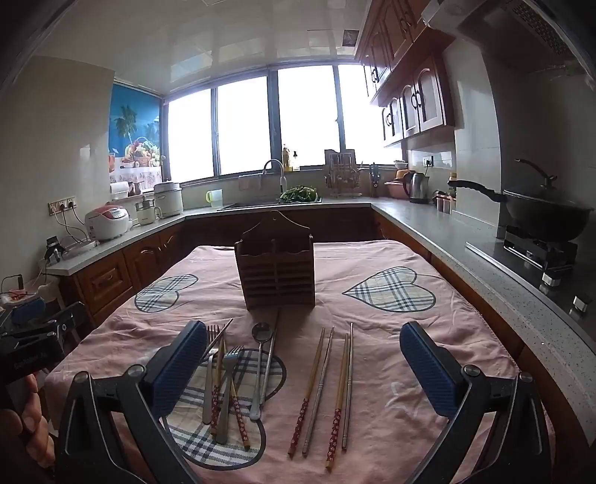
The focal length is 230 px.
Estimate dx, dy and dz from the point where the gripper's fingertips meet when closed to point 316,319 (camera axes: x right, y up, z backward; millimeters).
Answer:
(24, -80, -278)

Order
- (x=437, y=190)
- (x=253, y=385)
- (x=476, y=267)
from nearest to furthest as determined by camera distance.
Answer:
(x=253, y=385) → (x=476, y=267) → (x=437, y=190)

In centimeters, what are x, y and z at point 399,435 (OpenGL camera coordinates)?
(10.4, -19.3, -17.2)

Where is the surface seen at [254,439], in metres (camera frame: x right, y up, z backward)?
(-0.053, -0.203, -0.188)

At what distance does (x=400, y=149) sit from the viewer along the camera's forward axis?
2.02m

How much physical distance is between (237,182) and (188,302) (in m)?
1.85

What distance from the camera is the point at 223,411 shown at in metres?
0.22

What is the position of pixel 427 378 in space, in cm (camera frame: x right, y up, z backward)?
(5.2, -5.1, -7.5)

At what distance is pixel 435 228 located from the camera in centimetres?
77.6

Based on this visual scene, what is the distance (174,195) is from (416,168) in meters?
2.18

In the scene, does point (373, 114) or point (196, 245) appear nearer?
point (196, 245)

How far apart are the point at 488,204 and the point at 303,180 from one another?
5.321ft

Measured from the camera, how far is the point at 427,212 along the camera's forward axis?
112.9cm

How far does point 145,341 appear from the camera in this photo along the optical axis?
0.34 meters

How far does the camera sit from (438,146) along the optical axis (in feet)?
4.47

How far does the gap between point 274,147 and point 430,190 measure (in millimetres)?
1531

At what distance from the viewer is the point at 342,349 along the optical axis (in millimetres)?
326

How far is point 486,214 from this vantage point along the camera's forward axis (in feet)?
2.24

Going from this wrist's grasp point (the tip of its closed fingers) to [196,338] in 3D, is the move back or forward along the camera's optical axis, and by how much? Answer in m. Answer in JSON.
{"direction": "back", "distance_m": 0.035}

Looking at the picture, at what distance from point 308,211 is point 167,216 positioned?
1.21 meters

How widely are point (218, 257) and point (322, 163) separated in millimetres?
1745

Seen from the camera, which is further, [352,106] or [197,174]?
[197,174]

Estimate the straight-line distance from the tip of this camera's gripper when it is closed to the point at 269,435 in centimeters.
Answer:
18.0

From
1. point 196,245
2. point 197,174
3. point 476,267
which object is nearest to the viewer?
point 476,267

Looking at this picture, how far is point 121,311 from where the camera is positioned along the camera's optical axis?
0.42m

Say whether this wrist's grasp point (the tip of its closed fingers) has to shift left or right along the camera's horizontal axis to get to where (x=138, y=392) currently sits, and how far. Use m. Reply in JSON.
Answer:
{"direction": "left", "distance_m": 0.054}

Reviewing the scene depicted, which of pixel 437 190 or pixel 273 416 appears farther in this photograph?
pixel 437 190
